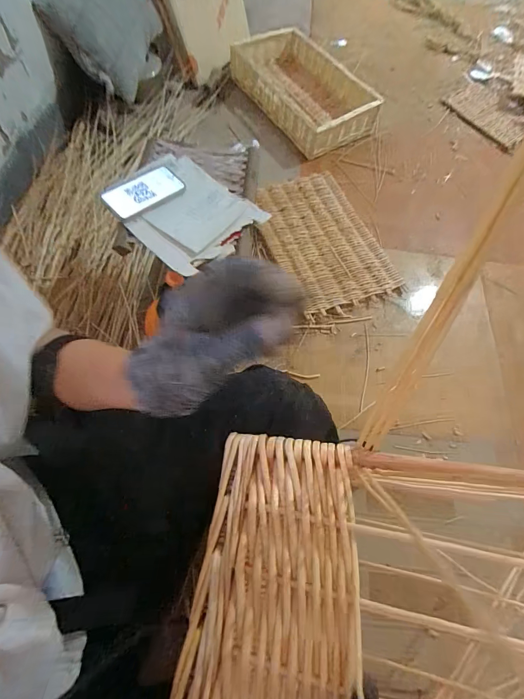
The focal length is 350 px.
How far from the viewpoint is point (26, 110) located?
2.723 feet

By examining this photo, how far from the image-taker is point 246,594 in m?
0.314

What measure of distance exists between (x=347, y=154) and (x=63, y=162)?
0.877 meters

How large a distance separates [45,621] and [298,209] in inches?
42.56

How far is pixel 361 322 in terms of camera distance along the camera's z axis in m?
0.954

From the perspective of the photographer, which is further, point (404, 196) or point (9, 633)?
point (404, 196)

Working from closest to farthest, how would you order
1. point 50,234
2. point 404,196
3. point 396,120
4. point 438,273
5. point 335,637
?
1. point 335,637
2. point 50,234
3. point 438,273
4. point 404,196
5. point 396,120

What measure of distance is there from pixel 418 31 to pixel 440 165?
0.859 meters

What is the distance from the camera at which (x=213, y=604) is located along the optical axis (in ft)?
1.040

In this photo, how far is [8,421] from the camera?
0.949 ft

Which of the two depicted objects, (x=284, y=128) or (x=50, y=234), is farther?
(x=284, y=128)

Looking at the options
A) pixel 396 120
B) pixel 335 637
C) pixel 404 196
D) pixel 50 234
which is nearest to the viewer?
pixel 335 637

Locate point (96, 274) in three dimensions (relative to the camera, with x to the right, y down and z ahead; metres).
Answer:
(-0.411, -0.187, 0.860)

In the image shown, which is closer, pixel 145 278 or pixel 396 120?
pixel 145 278

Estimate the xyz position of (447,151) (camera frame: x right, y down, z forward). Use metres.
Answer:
(0.631, -0.674, 1.175)

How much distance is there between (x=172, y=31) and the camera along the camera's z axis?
107.9 cm

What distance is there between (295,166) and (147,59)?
0.540m

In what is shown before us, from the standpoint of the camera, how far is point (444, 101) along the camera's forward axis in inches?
51.70

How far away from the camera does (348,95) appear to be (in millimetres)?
1280

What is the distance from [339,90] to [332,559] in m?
1.512

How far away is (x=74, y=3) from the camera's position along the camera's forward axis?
843 mm

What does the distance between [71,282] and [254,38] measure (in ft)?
3.573

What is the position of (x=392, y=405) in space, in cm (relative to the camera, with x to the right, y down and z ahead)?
(33.2, 14.3, 87.9)
